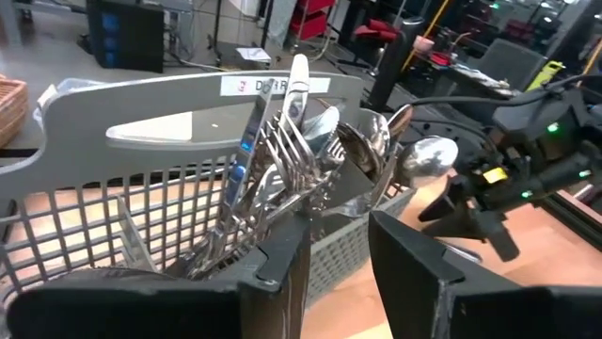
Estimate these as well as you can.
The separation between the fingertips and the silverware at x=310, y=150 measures 10.9 centimetres.
